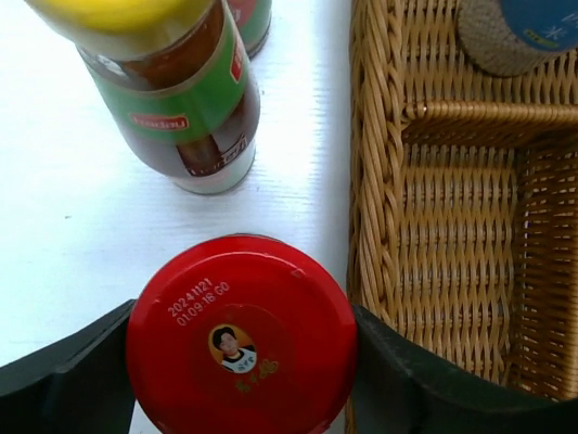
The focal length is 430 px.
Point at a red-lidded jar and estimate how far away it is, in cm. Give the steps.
Pixel: (241, 335)
Opposite edges: (127, 349), (356, 349)
Size in pixels = 356 − 127 = 229 px
Physical size ≈ 6.1 cm
Depth = focal length × physical size ÷ size in pixels = 430 × 6.1 ÷ 229 = 11.5 cm
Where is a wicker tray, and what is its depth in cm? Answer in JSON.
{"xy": [482, 255], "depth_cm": 24.8}
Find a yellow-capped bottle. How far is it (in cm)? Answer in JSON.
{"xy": [166, 62], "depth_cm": 8.0}
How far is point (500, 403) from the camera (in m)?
0.063
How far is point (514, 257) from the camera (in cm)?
24.7
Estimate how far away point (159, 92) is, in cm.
9.1
